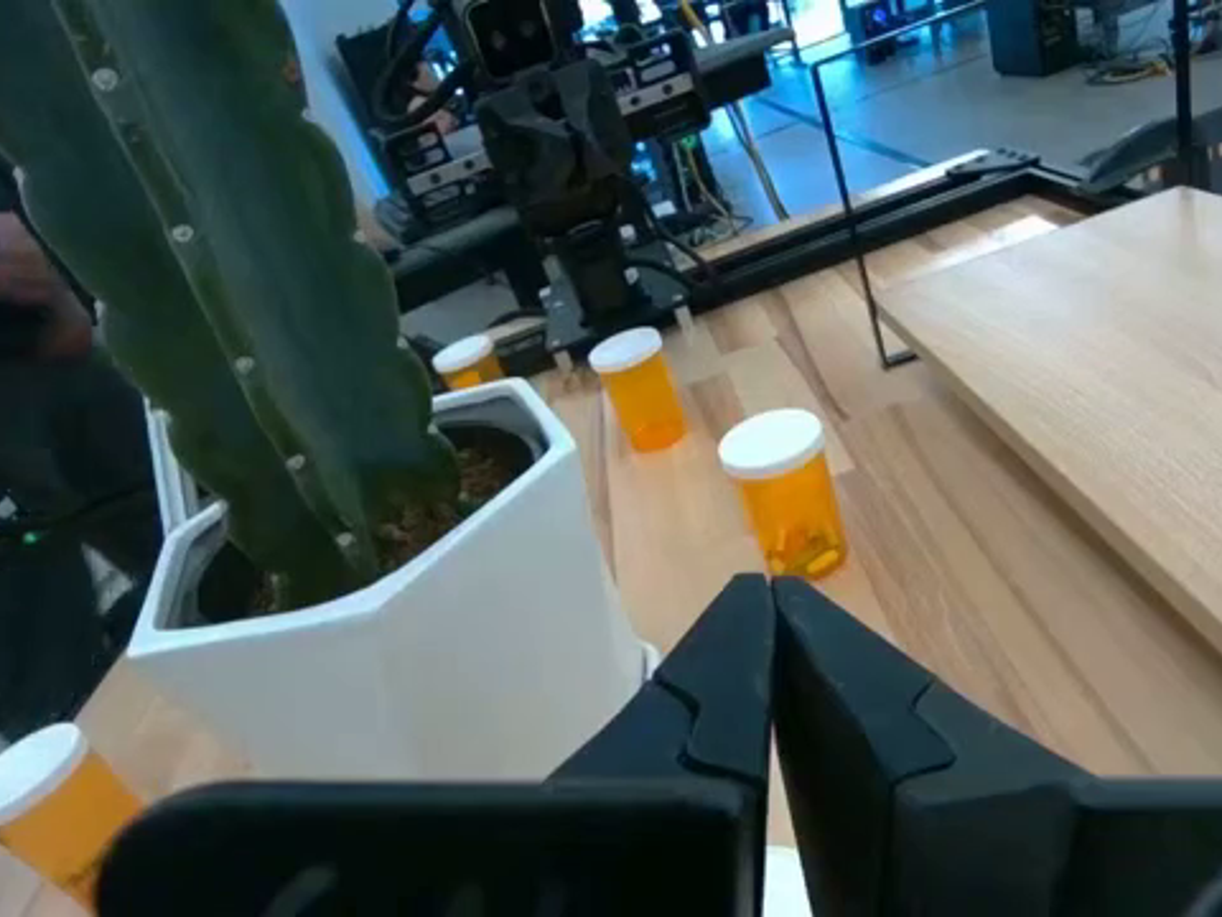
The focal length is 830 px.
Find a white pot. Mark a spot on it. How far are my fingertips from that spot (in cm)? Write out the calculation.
Where the fingertips would meet: at (773, 605), depth ~ 10.9 cm
White pot: at (444, 676), depth ~ 21.6 cm
Ahead = object depth - fingertip depth = 21.6 - 10.9 = 10.7 cm
Right of the fingertips ~ -7.6 cm
Down from the fingertips ~ 3.7 cm
Distance = sqrt(ahead**2 + right**2 + down**2) = sqrt(10.7**2 + (-7.6)**2 + 3.7**2) = 13.6 cm
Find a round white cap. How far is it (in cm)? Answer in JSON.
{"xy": [31, 767], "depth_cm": 31.8}
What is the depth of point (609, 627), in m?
0.274
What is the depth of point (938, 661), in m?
0.306
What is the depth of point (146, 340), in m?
0.192
